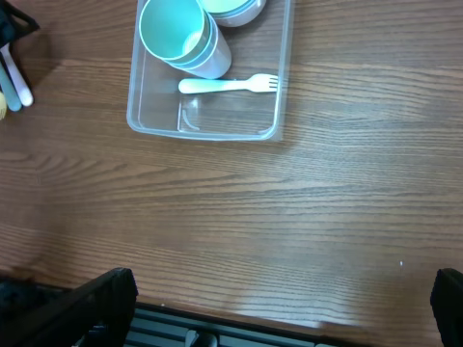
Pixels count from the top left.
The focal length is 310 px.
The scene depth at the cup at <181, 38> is 38.5 cm.
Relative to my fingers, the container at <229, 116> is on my left.
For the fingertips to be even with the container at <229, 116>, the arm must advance 37.1 cm.
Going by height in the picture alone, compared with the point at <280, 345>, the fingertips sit higher.
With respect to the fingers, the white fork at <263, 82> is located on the left.
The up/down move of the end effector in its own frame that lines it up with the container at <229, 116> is 4.2 cm down.
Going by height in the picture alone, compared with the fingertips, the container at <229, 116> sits higher.
